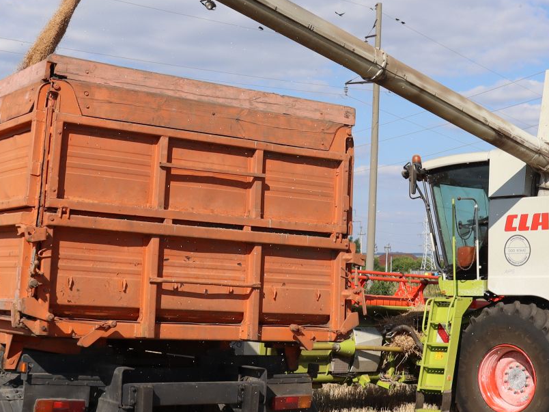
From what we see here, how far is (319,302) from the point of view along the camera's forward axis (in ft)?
20.3

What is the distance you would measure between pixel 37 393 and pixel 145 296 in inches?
28.0

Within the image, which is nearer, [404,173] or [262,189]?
[262,189]

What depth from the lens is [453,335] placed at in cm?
1013

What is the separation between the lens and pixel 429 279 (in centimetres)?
1229

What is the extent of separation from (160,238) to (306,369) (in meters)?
5.60

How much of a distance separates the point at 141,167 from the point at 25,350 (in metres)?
1.14

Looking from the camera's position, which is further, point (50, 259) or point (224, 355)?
point (224, 355)

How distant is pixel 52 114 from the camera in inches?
205

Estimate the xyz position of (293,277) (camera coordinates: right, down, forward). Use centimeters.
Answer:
(12, 42, 608)

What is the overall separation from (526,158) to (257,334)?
459 cm

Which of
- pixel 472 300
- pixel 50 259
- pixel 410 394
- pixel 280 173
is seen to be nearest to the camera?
pixel 50 259

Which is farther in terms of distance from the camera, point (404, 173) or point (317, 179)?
point (404, 173)

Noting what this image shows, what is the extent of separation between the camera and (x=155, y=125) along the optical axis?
18.2 ft

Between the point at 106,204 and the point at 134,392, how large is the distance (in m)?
0.99

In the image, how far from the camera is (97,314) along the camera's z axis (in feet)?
17.6

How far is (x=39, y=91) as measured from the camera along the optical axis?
5.23 m

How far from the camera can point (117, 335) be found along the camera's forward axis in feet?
17.7

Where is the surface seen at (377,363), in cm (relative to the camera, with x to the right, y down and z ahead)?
(117, 177, 1147)

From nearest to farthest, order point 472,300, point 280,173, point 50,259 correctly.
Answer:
point 50,259 → point 280,173 → point 472,300

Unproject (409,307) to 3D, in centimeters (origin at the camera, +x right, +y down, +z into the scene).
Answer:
(162, 121, 1214)

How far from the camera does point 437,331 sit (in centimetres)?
1036

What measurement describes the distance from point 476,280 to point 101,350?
17.9ft
